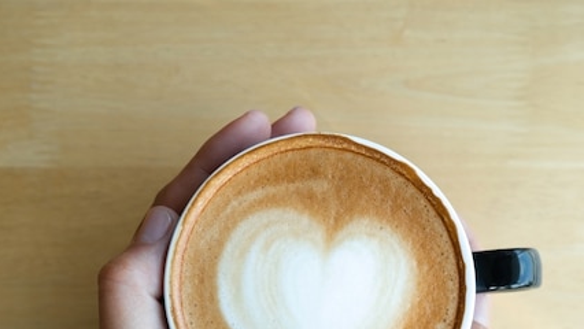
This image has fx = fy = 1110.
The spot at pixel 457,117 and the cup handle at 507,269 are 106mm apart.
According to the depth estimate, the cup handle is 359mm from the camera.
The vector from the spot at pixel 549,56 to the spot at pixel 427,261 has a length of 128mm.
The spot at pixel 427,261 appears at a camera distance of 368mm.
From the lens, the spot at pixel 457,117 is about 444mm away.
